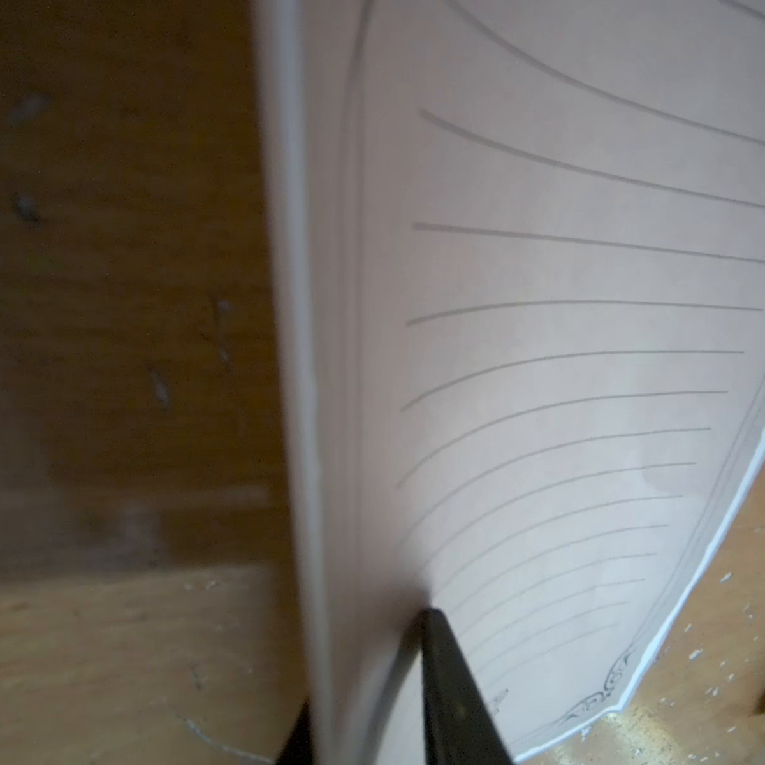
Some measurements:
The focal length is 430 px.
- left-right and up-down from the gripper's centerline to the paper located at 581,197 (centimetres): right 3.6 / up 8.2
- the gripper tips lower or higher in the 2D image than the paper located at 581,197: lower
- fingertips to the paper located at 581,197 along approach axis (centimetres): 2.2
